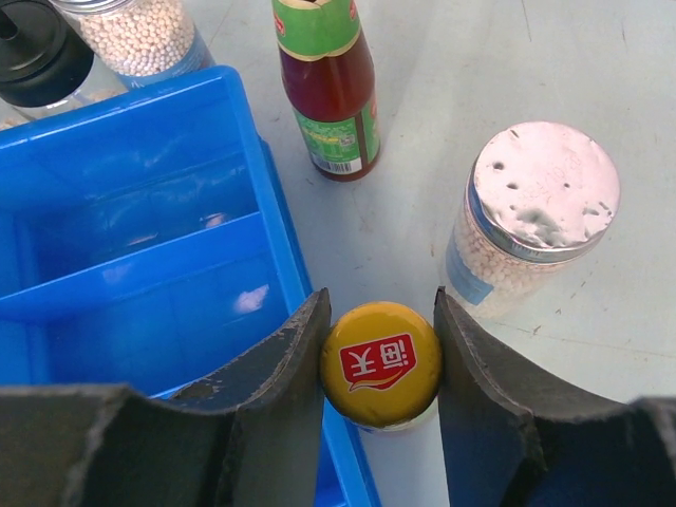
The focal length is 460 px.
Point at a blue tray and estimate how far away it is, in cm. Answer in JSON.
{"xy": [135, 275], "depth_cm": 28.5}
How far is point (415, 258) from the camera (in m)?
0.324
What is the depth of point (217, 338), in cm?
30.5
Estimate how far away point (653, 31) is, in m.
0.376
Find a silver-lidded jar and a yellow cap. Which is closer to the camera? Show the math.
Silver-lidded jar: pixel (537, 213), depth ≈ 17.3 cm
Yellow cap: pixel (381, 354), depth ≈ 11.9 cm
Compare the depths: 11.9 < 17.3
Answer: yellow cap
